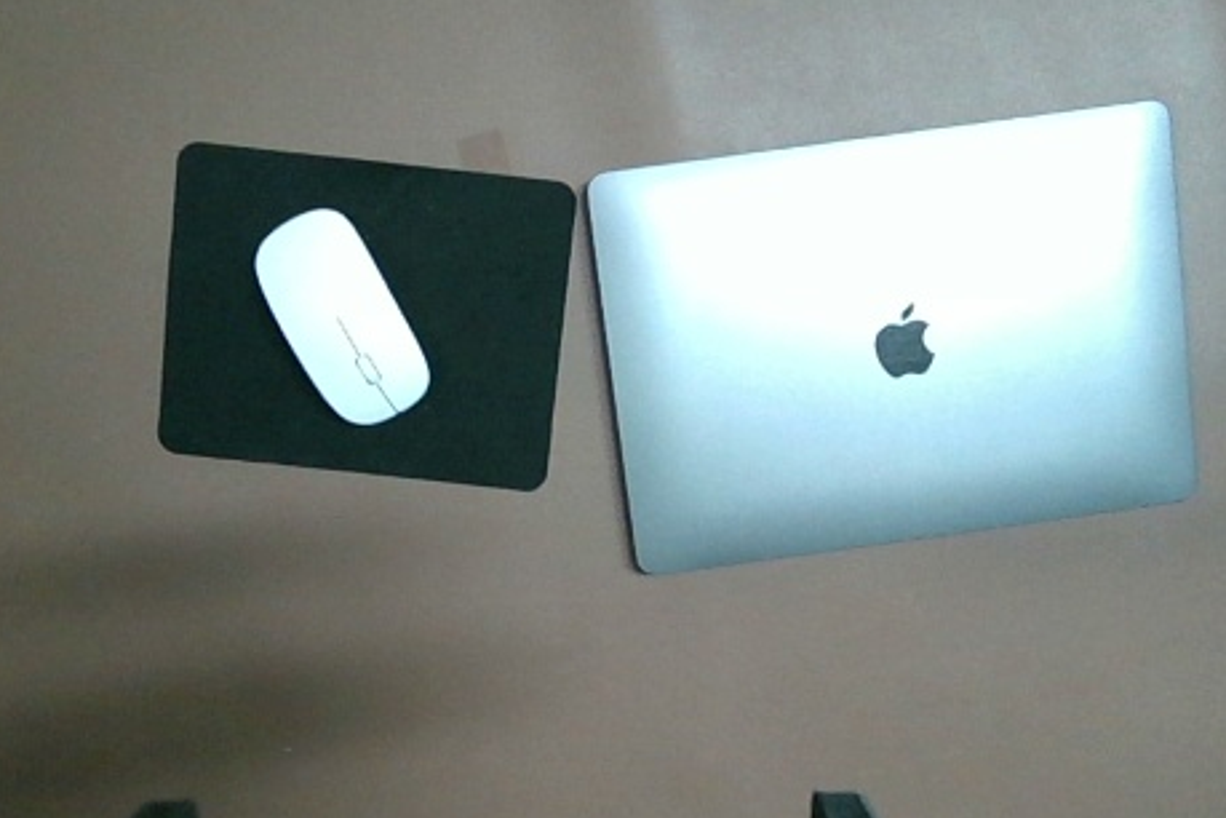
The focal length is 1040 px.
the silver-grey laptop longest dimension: 0.302 m
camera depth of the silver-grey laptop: 0.538 m
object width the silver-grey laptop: 0.206 m
